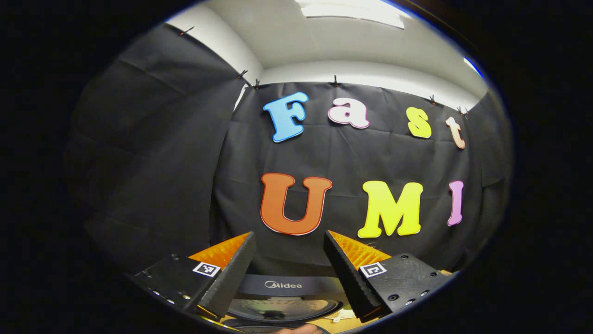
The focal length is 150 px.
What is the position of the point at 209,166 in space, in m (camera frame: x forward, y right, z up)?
(0.630, -0.422, 0.015)

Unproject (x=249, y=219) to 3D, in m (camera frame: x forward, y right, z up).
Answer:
(0.592, -0.206, -0.252)

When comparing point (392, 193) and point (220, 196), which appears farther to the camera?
point (220, 196)

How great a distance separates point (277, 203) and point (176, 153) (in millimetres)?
510

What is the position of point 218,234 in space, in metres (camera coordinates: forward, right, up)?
(0.590, -0.382, -0.366)

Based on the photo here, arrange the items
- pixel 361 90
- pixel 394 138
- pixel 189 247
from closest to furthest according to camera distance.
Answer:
1. pixel 189 247
2. pixel 394 138
3. pixel 361 90

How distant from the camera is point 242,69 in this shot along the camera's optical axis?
1.194 meters

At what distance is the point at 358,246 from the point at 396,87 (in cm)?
144.5

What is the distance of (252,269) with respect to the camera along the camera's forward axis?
507 millimetres

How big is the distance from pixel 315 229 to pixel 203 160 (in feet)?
2.006

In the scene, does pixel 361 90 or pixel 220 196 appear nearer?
pixel 220 196

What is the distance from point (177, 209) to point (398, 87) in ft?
5.865

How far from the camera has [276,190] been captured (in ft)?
2.059

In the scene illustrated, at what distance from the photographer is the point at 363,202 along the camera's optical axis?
0.565 meters

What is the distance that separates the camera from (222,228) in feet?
1.964

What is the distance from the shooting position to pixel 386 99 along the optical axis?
0.697 metres

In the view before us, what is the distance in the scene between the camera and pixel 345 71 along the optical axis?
115.9cm

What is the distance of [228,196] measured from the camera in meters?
0.635

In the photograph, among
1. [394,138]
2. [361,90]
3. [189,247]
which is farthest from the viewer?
[361,90]

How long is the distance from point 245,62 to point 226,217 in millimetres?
1761

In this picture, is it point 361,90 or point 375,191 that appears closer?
point 375,191

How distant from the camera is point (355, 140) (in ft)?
2.204

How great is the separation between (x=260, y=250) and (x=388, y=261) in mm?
616
